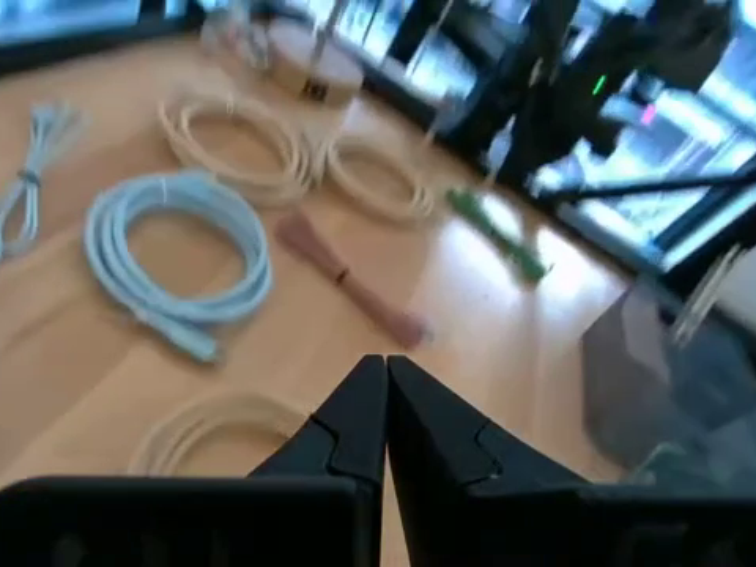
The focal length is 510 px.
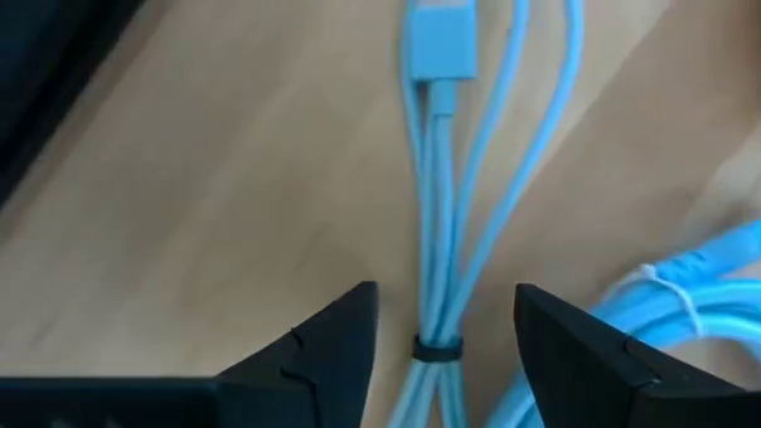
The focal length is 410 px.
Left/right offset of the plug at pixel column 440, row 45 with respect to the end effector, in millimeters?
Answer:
3 mm left.
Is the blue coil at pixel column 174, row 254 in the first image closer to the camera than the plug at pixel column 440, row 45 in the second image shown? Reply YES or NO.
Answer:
NO.
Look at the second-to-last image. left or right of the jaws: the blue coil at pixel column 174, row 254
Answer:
Left.
